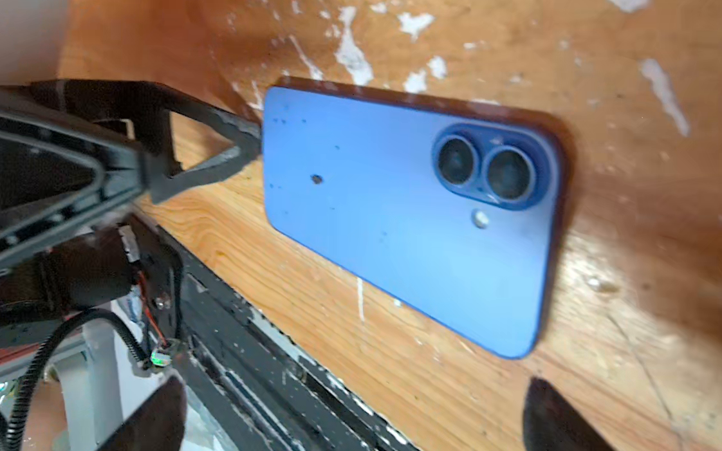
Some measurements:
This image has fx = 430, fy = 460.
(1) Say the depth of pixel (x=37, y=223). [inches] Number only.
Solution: 5.6
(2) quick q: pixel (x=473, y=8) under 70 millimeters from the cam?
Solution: No.
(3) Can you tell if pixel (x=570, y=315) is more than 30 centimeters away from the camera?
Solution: No.
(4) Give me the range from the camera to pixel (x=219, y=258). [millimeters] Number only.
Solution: 301
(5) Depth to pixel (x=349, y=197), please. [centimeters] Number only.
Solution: 18.2
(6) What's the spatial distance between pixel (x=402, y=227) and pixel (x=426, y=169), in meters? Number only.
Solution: 0.024
